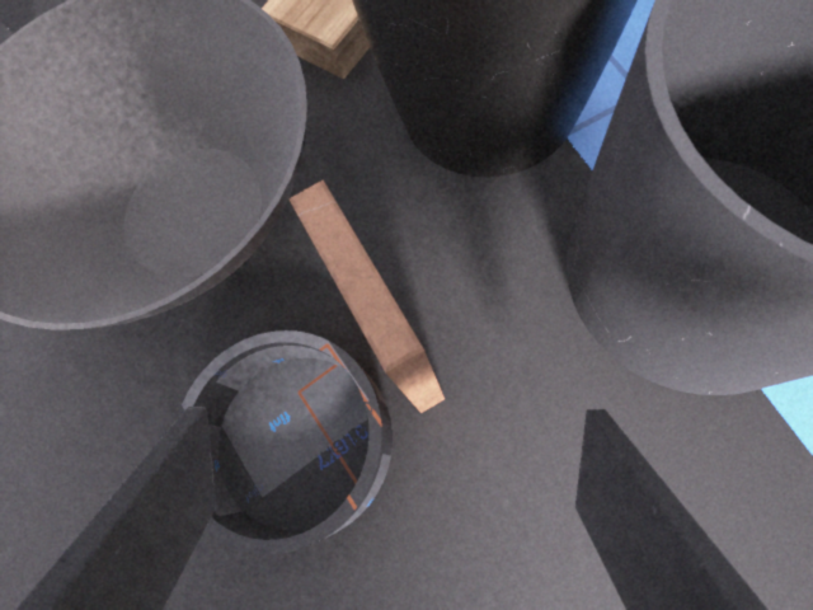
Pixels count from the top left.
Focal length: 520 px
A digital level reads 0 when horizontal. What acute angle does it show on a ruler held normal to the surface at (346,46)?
1 degree.
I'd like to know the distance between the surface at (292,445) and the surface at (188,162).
11 centimeters.
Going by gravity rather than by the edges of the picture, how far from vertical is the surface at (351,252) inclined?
89 degrees.
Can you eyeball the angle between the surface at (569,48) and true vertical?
5 degrees.
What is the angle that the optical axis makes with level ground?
71 degrees.
